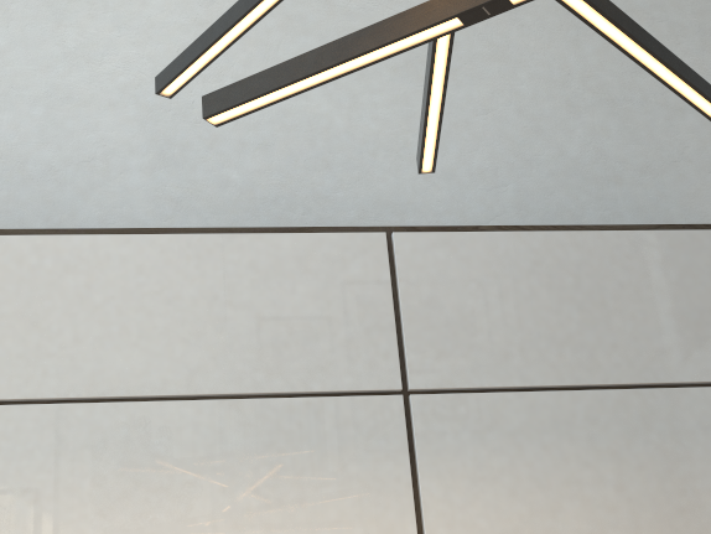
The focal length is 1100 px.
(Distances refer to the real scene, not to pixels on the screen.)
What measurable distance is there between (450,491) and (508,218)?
0.94 m

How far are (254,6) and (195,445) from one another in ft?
4.15

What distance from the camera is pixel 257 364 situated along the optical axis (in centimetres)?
240

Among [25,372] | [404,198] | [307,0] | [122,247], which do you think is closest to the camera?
[25,372]

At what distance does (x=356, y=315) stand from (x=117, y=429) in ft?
1.93

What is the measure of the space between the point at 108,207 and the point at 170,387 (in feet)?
2.31

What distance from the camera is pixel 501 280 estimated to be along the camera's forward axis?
2.58 metres

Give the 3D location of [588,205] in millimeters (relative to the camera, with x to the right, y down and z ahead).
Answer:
(646, -172, 3109)

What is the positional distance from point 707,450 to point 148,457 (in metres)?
1.24

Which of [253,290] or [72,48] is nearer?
[253,290]

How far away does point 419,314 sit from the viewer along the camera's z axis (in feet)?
8.25

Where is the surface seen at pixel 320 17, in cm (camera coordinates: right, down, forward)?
(-10, -73, 320)

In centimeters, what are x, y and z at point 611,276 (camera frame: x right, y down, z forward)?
(60, 2, 264)

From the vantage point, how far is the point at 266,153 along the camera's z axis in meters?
3.00

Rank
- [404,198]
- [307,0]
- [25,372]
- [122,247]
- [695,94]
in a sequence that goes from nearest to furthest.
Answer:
[695,94]
[25,372]
[122,247]
[404,198]
[307,0]

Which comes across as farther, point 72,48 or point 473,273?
point 72,48

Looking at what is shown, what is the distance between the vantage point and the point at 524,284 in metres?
2.59

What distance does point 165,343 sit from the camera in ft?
7.82

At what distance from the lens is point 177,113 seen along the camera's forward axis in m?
3.00

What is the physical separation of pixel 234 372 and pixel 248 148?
0.83 m

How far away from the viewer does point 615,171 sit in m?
3.17

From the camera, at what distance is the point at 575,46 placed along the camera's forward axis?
131 inches

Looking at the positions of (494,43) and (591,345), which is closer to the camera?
(591,345)
